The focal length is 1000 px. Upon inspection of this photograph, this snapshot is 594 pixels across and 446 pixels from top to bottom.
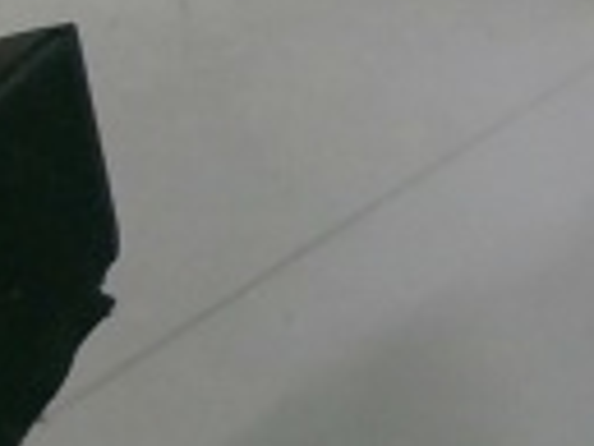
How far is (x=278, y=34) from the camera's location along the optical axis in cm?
17.4

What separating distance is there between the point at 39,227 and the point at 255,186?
0.080 meters

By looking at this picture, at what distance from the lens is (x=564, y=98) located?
0.165 meters

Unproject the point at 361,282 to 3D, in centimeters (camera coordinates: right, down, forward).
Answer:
(1.0, 0.9, 15.3)

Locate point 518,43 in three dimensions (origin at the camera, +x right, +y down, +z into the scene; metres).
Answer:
(0.038, -0.031, 0.170)

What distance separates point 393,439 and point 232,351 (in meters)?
0.026

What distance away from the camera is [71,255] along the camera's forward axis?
0.285 ft

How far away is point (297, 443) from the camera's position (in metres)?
0.143

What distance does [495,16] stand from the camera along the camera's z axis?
173mm

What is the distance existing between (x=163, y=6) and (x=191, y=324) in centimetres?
5.7

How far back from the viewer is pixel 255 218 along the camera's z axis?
15.9cm

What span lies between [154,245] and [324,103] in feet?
0.115

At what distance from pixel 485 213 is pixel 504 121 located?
0.018 m

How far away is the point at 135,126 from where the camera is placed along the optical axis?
0.548 feet

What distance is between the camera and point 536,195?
15.7cm

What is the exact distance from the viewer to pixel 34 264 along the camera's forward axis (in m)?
0.082

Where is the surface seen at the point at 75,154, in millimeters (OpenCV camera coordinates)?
(-17, -6, 86)
